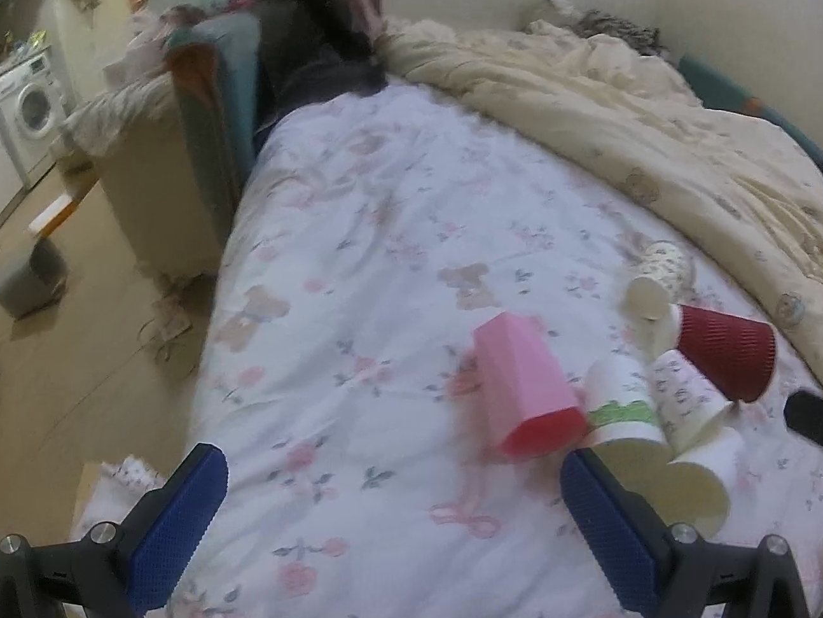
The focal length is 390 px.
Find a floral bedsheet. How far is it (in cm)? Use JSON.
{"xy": [378, 285], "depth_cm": 34.7}
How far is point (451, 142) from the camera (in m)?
0.534
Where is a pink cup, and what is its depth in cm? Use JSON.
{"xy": [521, 387], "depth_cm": 23.8}
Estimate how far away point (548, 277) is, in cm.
38.3
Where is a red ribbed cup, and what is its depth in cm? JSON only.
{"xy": [725, 355], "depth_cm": 26.4}
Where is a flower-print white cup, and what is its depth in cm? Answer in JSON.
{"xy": [687, 400], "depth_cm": 23.4}
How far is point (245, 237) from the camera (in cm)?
38.3
